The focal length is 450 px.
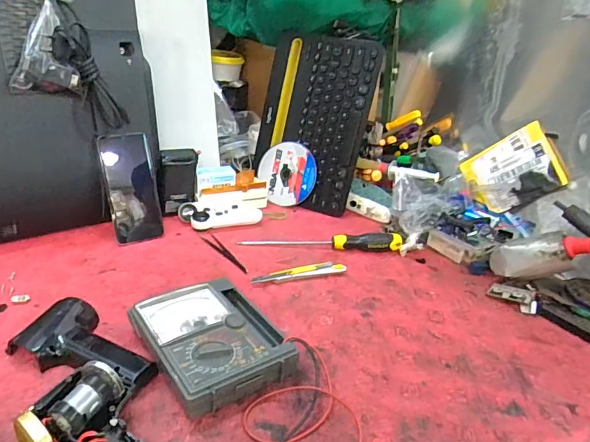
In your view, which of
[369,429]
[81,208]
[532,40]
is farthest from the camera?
[532,40]

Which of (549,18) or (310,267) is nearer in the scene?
(310,267)

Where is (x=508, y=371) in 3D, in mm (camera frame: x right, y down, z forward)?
(227, 161, 504)

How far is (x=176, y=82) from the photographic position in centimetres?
75.7

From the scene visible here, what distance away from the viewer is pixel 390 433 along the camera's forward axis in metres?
0.417

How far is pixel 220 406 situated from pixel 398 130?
1.886 feet

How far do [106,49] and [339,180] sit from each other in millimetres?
413

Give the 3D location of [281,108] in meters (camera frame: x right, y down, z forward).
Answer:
(-0.026, -0.202, 0.814)

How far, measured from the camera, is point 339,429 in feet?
1.358

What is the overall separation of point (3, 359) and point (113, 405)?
156 mm

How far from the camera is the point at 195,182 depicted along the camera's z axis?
0.743m

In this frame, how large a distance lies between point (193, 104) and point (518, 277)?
569 mm

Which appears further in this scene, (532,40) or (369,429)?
(532,40)

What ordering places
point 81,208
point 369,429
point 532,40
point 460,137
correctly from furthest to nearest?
point 460,137 > point 532,40 > point 81,208 > point 369,429

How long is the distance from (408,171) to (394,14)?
0.303 metres

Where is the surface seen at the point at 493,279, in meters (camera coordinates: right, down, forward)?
(0.275, 0.082, 0.656)

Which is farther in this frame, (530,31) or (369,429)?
(530,31)

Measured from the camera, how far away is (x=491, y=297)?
2.063 ft

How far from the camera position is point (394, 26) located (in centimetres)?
85.7

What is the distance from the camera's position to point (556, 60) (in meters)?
0.690

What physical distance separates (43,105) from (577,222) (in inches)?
29.18

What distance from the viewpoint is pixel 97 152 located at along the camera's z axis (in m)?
0.643

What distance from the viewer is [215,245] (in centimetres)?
67.6
